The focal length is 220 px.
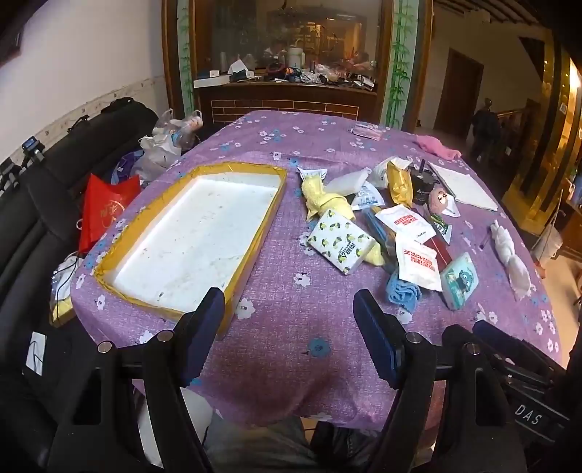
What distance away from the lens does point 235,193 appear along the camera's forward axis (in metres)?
0.386

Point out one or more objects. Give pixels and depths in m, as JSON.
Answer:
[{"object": "purple flowered tablecloth", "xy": [291, 327], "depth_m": 0.219}]

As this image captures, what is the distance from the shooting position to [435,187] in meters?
0.365

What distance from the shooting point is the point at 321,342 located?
0.676ft

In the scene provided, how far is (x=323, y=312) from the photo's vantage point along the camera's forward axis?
23.4 cm

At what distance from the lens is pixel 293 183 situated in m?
0.414

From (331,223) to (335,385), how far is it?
18.8cm

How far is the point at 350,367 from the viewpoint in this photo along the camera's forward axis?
0.184m

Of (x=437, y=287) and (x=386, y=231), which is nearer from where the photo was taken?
(x=437, y=287)

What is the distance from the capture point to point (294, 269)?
277mm

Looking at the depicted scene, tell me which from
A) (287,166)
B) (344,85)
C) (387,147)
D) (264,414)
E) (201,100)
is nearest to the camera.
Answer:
(264,414)

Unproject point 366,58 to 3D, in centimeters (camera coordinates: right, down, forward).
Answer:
(50.3, -115.5, 103.5)

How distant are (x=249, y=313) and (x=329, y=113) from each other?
1.309m

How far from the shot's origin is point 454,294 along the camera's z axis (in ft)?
0.706

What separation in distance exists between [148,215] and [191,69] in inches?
56.88

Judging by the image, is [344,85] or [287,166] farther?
[344,85]

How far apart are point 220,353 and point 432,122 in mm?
4951

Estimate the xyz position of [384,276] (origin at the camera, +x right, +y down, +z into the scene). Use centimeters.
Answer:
(12.4, 4.9, 26.8)
